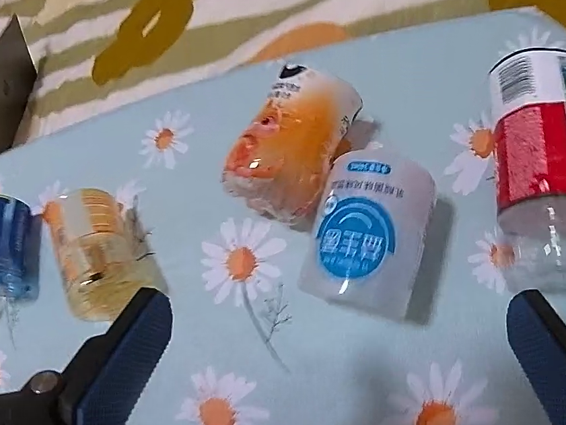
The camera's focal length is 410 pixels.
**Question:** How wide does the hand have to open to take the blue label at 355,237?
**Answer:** Maybe 3.7 centimetres.

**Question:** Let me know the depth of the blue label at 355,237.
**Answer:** Maybe 18.8 centimetres.

